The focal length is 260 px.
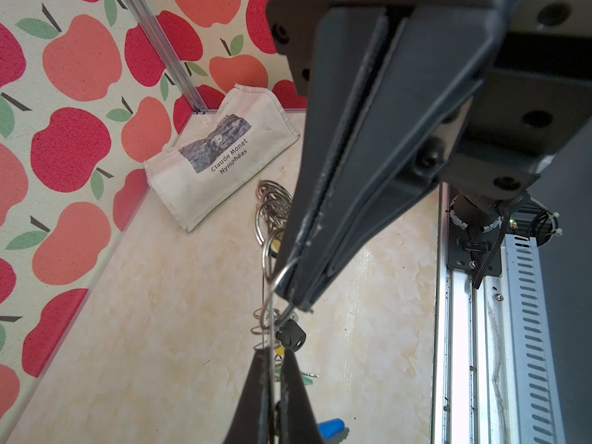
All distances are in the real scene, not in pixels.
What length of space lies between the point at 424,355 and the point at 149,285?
536 millimetres

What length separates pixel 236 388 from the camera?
42.5 cm

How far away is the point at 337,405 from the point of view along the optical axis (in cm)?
39.1

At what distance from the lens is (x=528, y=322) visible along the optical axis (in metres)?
0.40

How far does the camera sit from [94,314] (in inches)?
21.50

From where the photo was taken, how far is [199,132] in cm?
77.3

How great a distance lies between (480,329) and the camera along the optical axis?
40.2 cm

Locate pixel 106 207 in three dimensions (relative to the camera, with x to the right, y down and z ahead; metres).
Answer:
(-0.492, -0.035, 0.623)

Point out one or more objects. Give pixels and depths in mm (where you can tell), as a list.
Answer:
- keyring (270, 212)
- blue tag (331, 426): 375 mm
- black-headed key (292, 333)

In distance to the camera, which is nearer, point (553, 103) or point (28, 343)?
point (553, 103)

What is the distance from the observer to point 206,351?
461mm

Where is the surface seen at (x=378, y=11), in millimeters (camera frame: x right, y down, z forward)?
(21, -52, 69)

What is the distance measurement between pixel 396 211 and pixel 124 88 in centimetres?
78.7

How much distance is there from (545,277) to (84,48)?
37.69 inches

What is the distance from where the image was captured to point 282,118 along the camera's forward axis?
63.4 centimetres

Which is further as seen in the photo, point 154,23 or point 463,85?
point 154,23

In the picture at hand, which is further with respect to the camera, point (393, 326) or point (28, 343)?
point (28, 343)
